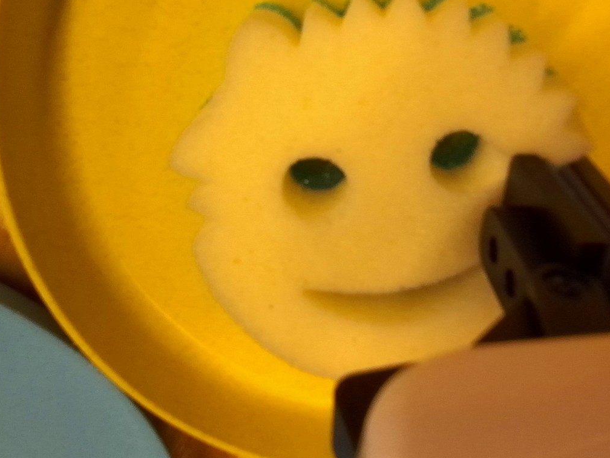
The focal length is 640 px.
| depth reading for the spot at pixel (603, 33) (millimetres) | 187 |
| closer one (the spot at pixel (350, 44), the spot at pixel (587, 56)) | spot at pixel (350, 44) |
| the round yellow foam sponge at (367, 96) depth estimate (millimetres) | 147 |
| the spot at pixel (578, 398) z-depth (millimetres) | 72 |
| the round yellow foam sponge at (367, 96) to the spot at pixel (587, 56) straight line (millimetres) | 83 |
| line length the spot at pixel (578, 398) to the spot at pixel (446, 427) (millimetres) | 15 |
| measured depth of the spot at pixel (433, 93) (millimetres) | 147 |
